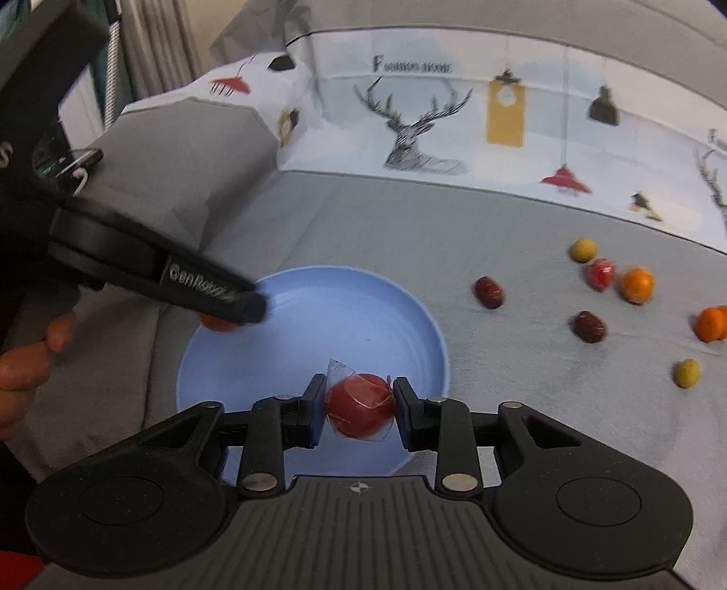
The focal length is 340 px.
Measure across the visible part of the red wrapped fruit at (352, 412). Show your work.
True size: about 2.7 cm
Endpoints: (344, 436), (367, 373)
Apparent size = sqrt((367 - 344)^2 + (436 - 373)^2) = 67 px
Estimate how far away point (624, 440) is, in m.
0.180
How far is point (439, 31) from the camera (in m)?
0.397
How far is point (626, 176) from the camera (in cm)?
38.7
